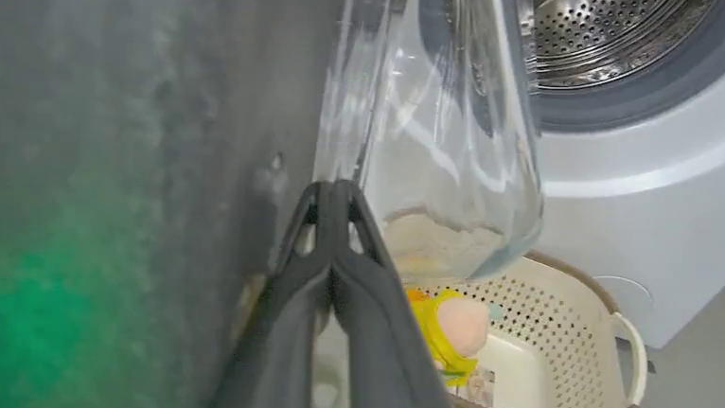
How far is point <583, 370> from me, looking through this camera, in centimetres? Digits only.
58.1
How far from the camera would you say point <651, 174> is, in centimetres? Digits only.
53.0
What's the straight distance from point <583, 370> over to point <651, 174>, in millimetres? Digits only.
248
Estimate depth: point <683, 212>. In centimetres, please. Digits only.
53.6
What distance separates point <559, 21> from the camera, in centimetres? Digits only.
77.5
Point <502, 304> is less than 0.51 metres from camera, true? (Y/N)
N
